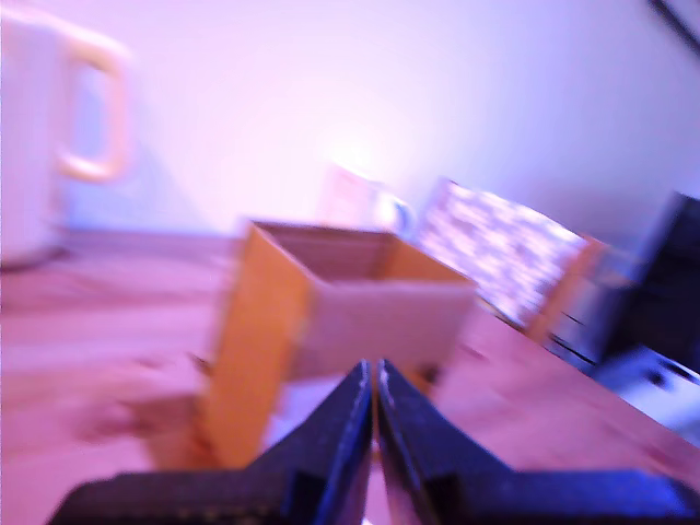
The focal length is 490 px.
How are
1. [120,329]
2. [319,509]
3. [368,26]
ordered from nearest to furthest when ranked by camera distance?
1. [319,509]
2. [120,329]
3. [368,26]

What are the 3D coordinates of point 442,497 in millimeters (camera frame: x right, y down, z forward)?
(11, 28, 60)

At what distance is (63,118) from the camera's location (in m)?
0.536

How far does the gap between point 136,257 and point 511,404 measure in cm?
50.4

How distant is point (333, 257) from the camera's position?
423 millimetres

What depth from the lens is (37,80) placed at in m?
0.490

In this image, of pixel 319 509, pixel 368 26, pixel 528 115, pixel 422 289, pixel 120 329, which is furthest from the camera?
pixel 528 115

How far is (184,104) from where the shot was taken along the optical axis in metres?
0.724

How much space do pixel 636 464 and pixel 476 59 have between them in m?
0.796

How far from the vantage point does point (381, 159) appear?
38.78 inches

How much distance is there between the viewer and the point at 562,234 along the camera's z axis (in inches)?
32.55

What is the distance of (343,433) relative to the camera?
3.52 inches

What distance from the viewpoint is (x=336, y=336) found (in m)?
0.315

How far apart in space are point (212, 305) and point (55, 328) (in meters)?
0.168

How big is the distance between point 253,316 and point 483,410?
1.039ft

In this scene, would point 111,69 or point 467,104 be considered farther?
point 467,104

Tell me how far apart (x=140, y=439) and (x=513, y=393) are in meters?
0.416

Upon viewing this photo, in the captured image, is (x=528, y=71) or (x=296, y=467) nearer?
(x=296, y=467)

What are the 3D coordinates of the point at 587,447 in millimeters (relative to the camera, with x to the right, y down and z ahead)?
(250, 194, 530)

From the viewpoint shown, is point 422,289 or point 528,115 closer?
point 422,289

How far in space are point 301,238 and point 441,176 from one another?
2.539 feet

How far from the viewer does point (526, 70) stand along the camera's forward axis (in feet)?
3.637

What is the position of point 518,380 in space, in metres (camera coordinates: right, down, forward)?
(0.210, 0.144, 0.628)
